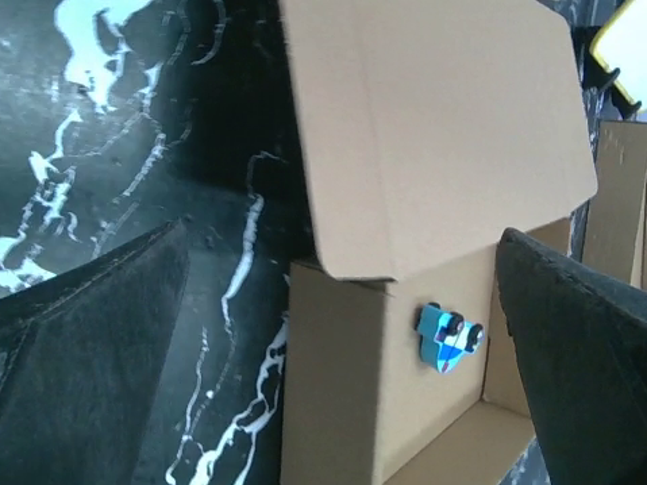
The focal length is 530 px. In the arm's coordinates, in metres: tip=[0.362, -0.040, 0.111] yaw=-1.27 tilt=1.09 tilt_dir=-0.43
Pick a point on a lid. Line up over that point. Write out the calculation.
Lid: pixel (436, 73)
Going straight down, the gripper lands at: (159, 198)
Offset right in the image ≈ 0.142 m
Offset up in the image ≈ 0.050 m
Image right, in the arm's axes = (cos(yaw), sin(yaw)) = (cos(-1.27), sin(-1.27)) = (0.296, -0.955)
Image up, in the arm's axes = (-sin(yaw), cos(yaw)) = (0.955, 0.296)
Move = offset right × image right + offset up × image up = 0.142 × (0.296, -0.955) + 0.050 × (0.955, 0.296) = (0.090, -0.121) m
Target = tip + move = (0.362, -0.040) + (0.090, -0.121) = (0.452, -0.161) m
Distance to move = √(0.090² + (-0.121)²) = 0.151 m
Already lined up (within 0.02 m)? 0.151 ≥ 0.02, so no
